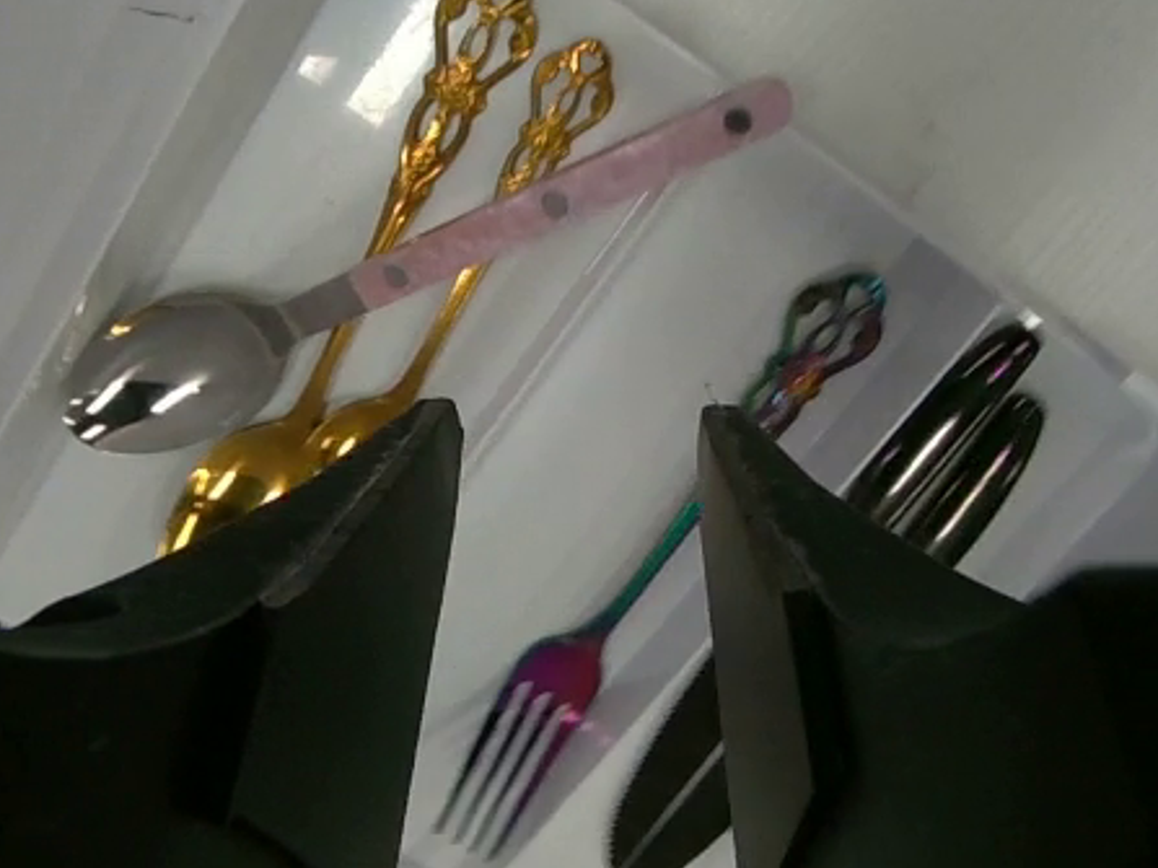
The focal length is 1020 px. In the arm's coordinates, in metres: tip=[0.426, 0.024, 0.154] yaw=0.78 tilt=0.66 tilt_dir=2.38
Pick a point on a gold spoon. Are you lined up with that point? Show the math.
Gold spoon: pixel (262, 462)
Going straight down, the gripper lands at: (605, 269)
Offset right in the picture ≈ -0.096 m
Offset up in the picture ≈ -0.056 m
Picture right, in the arm's axes = (cos(yaw), sin(yaw)) = (cos(0.78), sin(0.78)) = (0.711, 0.703)
Picture up, in the arm's axes = (-sin(yaw), cos(yaw)) = (-0.703, 0.711)
Move = offset right × picture right + offset up × picture up = -0.096 × (0.711, 0.703) + (-0.056) × (-0.703, 0.711) = (-0.029, -0.107) m
Target = tip + move = (0.426, 0.024) + (-0.029, -0.107) = (0.397, -0.083) m
Distance to move = √((-0.029)² + (-0.107)²) = 0.111 m
Lined up (within 0.02 m)? 0.111 ≥ 0.02, so no
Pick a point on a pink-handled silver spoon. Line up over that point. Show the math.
Pink-handled silver spoon: pixel (182, 371)
Going straight down, the gripper lands at: (605, 269)
Offset right in the picture ≈ -0.109 m
Offset up in the picture ≈ -0.025 m
Picture right, in the arm's axes = (cos(yaw), sin(yaw)) = (cos(0.78), sin(0.78)) = (0.711, 0.703)
Picture up, in the arm's axes = (-sin(yaw), cos(yaw)) = (-0.703, 0.711)
Move = offset right × picture right + offset up × picture up = -0.109 × (0.711, 0.703) + (-0.025) × (-0.703, 0.711) = (-0.060, -0.094) m
Target = tip + move = (0.426, 0.024) + (-0.060, -0.094) = (0.366, -0.070) m
Distance to move = √((-0.060)² + (-0.094)²) = 0.112 m
Lined up before the move (within 0.02 m)? 0.112 ≥ 0.02, so no
